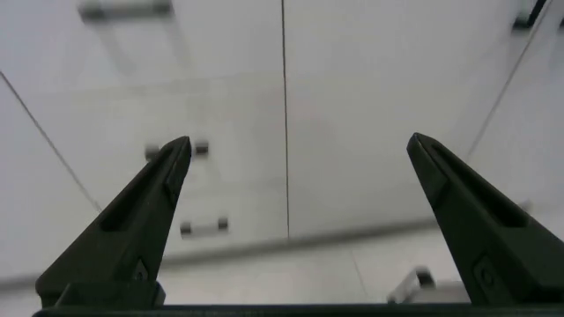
Tell me which of point (492, 208) and point (484, 48) sits nearer to the lens.
=> Point (492, 208).
What's farther from the viewpoint: point (370, 193) or point (49, 158)?
=> Point (370, 193).
Which of point (424, 90) or point (545, 217) is the shorter distance from the camera?
=> Point (424, 90).
From this vantage point, how far off is point (211, 263) (cm)?
=> 75.6 centimeters.
From point (484, 48), how far is point (211, 263) (cm)?
=> 73.9 centimeters.
